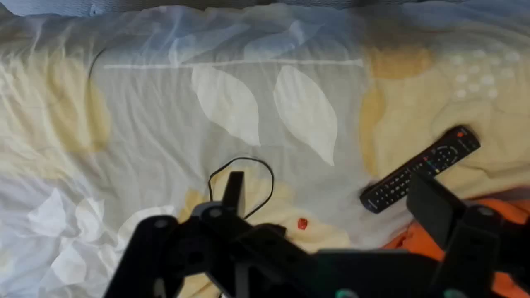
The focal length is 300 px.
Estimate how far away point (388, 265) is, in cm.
9.0
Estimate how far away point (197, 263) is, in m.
0.115
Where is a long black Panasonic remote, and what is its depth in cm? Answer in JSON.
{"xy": [457, 143], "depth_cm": 48.3}
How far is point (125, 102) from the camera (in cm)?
58.1
